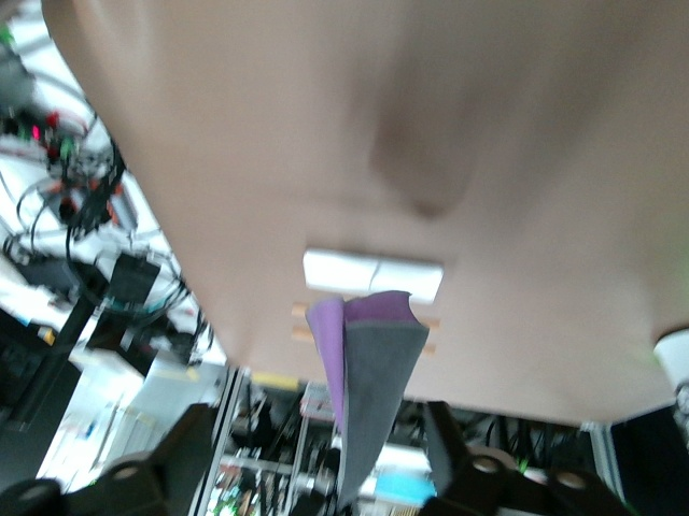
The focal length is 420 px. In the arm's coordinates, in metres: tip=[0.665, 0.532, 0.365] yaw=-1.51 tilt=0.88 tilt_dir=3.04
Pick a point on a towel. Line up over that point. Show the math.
Towel: at (378, 364)
Where the gripper would land: above the picture
Gap right in the picture ≈ 0.022 m
Gap up in the picture ≈ -0.119 m
Picture right, in the arm's axes = (cos(yaw), sin(yaw)) = (cos(-1.51), sin(-1.51)) = (0.061, -0.998)
Picture up, in the arm's axes = (-sin(yaw), cos(yaw)) = (0.998, 0.061)
Move = gap right × picture right + gap up × picture up = 0.022 × (0.061, -0.998) + (-0.119) × (0.998, 0.061) = (-0.117, -0.029) m
Target = tip + move = (0.665, 0.532) + (-0.117, -0.029) = (0.548, 0.503) m
Length of the move = √((-0.117)² + (-0.029)²) = 0.121 m
Lined up to begin with (within 0.02 m)? 0.121 ≥ 0.02, so no
